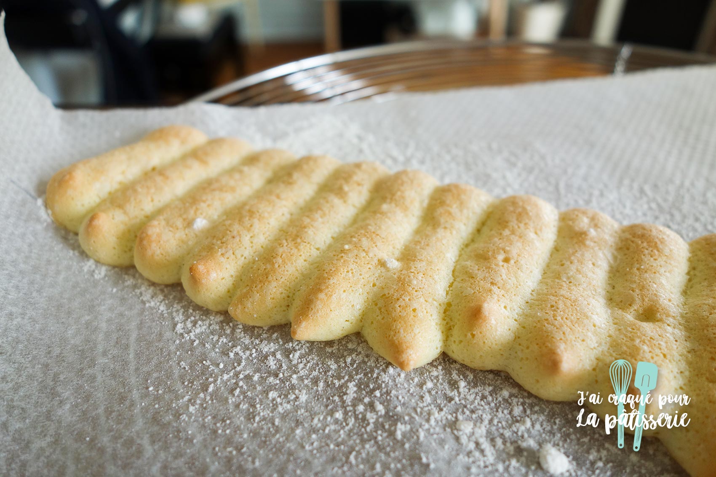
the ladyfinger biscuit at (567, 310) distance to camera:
0.18 m.
